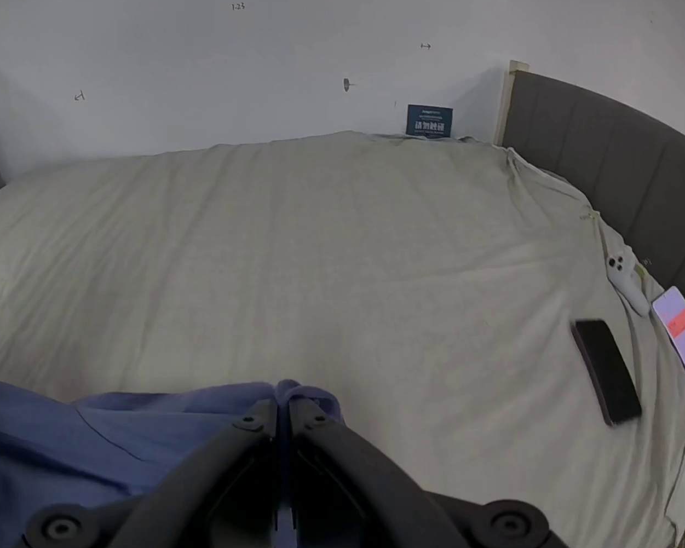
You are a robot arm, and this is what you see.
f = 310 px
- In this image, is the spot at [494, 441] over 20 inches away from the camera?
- no
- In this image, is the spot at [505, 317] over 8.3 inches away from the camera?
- yes
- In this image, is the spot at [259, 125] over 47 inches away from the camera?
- no
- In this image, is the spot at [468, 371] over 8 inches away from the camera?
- yes
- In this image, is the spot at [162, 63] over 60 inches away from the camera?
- no
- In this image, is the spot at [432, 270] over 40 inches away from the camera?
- no
